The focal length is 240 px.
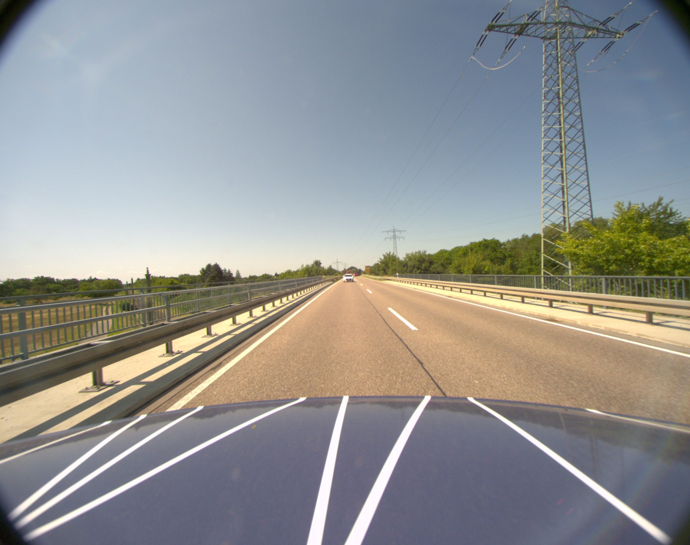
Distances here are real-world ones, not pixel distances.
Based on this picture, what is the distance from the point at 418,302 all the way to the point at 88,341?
11.7 metres

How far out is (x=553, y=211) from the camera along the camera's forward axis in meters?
25.0

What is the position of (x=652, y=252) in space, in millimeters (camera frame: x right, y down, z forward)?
(11475, -841, 9074)

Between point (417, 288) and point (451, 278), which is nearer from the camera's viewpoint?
point (451, 278)

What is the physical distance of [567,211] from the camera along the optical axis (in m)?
23.7

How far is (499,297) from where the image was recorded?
11.9 meters

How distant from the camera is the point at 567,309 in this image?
317 inches

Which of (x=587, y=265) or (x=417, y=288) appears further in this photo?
(x=417, y=288)

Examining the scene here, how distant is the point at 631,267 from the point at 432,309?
28.5 feet

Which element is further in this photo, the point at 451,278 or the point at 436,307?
the point at 451,278

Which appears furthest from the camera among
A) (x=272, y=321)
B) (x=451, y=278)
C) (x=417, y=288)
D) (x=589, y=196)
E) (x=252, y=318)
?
(x=589, y=196)

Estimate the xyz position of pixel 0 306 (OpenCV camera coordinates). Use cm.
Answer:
(-607, 55, 426)

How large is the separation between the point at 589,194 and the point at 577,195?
3.92ft

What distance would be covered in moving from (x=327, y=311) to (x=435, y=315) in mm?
4493

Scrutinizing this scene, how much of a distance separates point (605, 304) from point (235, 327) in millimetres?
10115

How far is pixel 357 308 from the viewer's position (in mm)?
10989

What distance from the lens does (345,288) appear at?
79.2 feet

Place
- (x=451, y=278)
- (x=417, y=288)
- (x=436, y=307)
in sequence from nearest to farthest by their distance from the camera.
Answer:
(x=436, y=307) < (x=451, y=278) < (x=417, y=288)

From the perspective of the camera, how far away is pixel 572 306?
8.47 m

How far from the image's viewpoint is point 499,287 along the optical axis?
12.4 metres

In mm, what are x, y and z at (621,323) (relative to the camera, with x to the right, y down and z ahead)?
(6994, 1225, 6159)

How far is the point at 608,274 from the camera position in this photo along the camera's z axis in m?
10.7

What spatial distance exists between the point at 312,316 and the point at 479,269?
24289 millimetres
